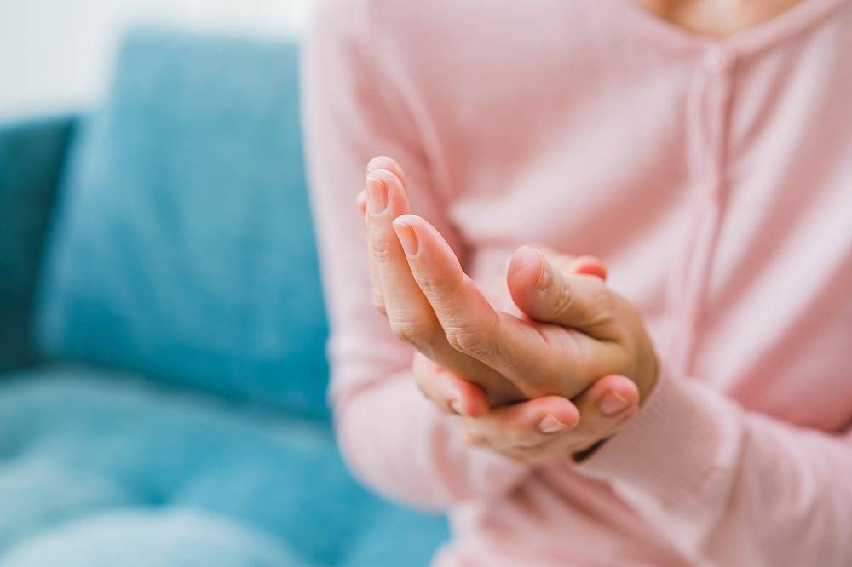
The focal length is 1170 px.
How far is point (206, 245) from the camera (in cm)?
141.3
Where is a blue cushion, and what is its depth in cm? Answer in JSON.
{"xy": [193, 226], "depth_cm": 141.5}
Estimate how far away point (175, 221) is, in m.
1.43
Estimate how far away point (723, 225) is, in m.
0.81
